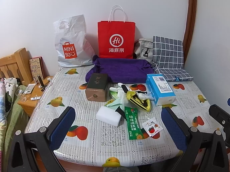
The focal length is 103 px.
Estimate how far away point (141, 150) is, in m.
0.254
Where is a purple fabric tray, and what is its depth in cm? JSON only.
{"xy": [122, 71], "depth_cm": 60.4}
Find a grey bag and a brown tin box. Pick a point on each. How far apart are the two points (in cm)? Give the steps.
Grey bag: at (143, 48), depth ~ 66.3 cm
Brown tin box: at (97, 87), depth ~ 39.3 cm
Difference across the image ~ 34.5 cm
Depth difference = 66.3 - 39.3 = 27.0 cm
Total distance = sqrt(difference across the image**2 + depth difference**2) = sqrt(34.5**2 + 27.0**2) = 43.8 cm
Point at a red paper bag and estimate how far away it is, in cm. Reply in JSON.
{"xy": [116, 40], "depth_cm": 60.2}
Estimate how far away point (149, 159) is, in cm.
23.2
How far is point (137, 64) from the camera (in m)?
0.659
